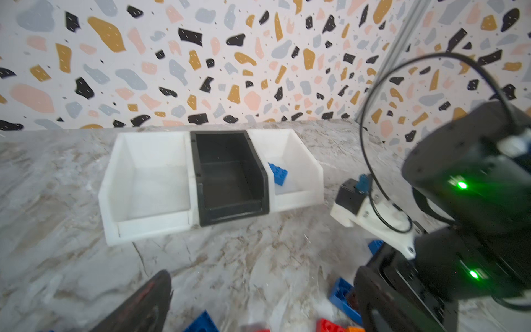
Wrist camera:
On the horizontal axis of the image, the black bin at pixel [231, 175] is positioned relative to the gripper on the left.
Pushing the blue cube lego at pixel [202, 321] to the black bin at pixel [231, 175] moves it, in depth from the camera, farther
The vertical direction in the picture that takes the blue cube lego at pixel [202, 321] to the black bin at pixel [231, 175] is up.
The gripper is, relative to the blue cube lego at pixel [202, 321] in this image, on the right.
